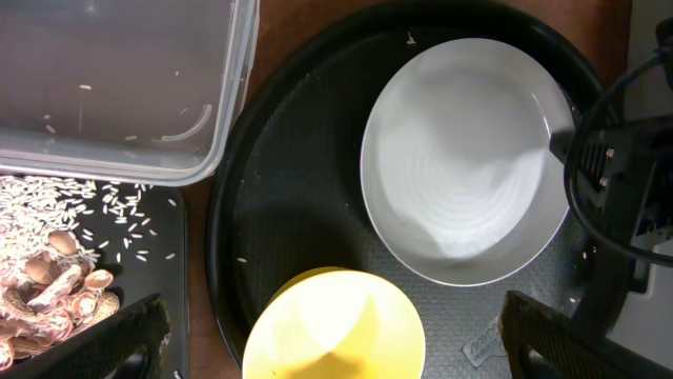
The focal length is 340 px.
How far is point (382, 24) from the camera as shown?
9.83 inches

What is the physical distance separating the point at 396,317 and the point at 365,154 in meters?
0.117

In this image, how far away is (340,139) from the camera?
25.6 centimetres

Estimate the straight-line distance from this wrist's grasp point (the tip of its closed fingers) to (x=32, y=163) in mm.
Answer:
127

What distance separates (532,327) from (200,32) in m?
0.245

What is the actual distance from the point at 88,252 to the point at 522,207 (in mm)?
332

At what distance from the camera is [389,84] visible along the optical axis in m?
0.250

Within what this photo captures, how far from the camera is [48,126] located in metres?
0.209

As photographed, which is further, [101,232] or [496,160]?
[496,160]

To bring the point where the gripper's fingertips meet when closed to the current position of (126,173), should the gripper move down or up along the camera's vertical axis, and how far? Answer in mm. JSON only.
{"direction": "up", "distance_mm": 40}

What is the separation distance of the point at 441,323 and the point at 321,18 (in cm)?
26.0

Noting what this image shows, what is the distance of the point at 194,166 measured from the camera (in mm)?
140

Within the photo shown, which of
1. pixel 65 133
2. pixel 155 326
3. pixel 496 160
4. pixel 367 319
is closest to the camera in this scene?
pixel 155 326

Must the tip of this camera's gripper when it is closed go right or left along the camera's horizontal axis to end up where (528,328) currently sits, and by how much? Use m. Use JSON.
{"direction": "right", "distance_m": 0.048}

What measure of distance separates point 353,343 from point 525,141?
8.61 inches

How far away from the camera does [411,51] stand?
26.2 centimetres

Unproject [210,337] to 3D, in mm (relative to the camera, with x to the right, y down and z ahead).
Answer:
(-92, 107, 246)

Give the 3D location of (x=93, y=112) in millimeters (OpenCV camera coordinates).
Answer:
(-155, -50, 215)

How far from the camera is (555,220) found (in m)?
0.283

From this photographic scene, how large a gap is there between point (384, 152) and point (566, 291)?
0.220 meters

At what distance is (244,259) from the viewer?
0.809 ft

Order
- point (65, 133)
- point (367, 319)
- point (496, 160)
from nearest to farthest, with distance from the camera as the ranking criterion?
point (65, 133) → point (367, 319) → point (496, 160)

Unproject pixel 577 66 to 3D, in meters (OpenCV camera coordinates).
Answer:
(0.195, -0.100, 0.274)

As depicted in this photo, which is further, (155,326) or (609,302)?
(609,302)

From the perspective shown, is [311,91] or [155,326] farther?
[311,91]

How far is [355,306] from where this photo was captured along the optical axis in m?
0.264

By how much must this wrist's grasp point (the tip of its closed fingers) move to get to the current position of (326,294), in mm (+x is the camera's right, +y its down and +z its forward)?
(-7, 45, 164)
